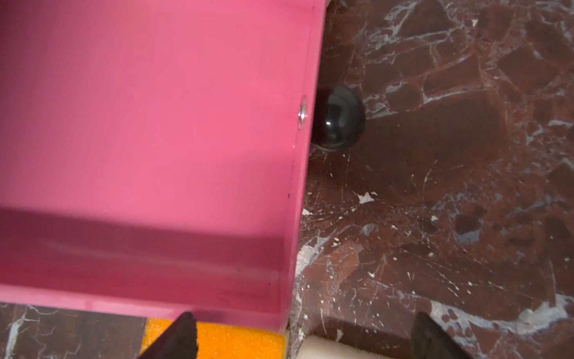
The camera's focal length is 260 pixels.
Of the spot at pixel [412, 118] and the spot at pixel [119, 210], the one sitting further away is the spot at pixel [412, 118].
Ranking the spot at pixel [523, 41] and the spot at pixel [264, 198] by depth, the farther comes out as the spot at pixel [523, 41].
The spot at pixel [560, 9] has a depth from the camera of nineteen centimetres.
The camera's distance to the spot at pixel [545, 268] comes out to seventeen centimetres.
